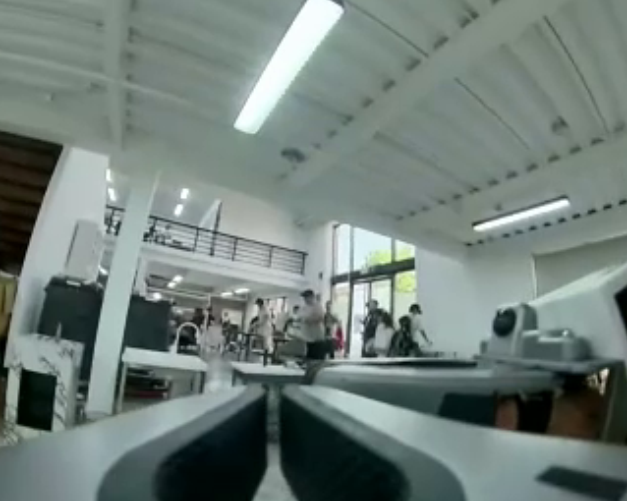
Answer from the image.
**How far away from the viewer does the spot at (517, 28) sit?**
Approx. 117.7 centimeters.

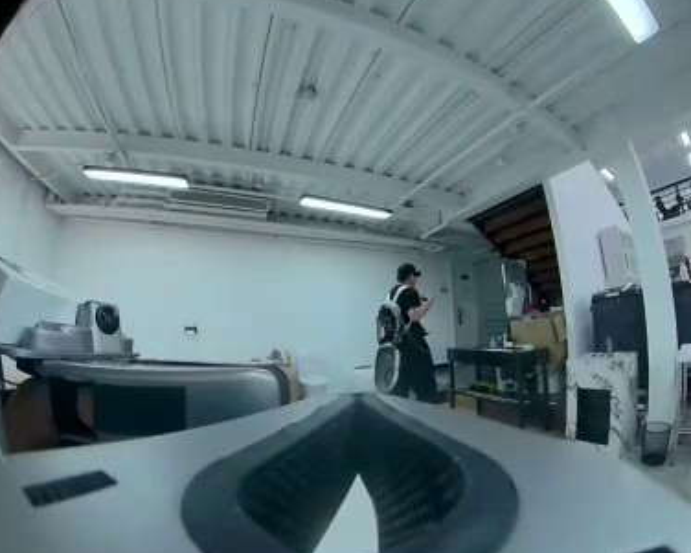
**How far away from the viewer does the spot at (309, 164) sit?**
Approx. 275.6 centimeters.

